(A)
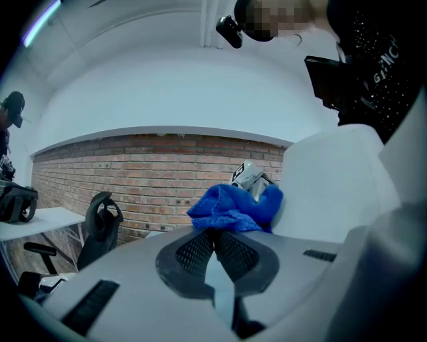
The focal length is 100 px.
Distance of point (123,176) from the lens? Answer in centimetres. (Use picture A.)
59.5 cm

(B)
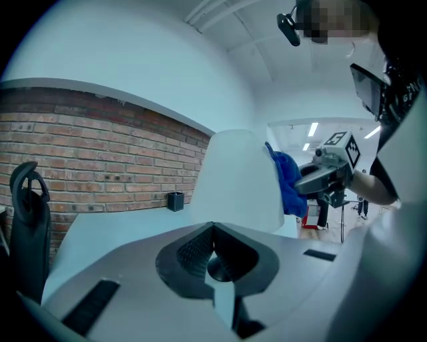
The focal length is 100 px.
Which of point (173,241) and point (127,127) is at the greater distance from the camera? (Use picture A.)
point (127,127)

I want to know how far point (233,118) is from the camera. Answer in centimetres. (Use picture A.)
63.2 cm

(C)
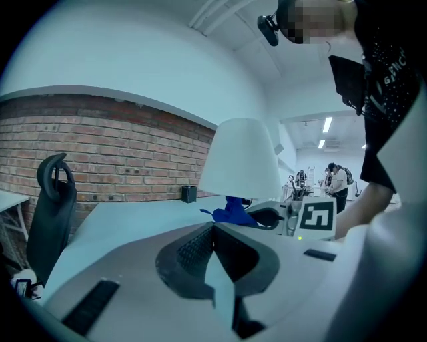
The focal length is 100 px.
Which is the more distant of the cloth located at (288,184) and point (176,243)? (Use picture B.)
the cloth located at (288,184)

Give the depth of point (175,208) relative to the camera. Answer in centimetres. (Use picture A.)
62.6 cm

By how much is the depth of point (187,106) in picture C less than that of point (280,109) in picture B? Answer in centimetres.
93.4 cm

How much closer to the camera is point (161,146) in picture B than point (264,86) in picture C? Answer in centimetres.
110.4 cm

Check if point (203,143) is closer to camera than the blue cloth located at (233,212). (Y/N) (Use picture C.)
N

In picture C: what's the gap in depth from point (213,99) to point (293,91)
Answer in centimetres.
56.5 cm

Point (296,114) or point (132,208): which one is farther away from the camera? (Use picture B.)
point (296,114)

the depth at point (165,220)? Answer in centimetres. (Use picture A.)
60.3 cm

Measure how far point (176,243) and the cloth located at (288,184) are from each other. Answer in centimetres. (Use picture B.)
19.1 cm

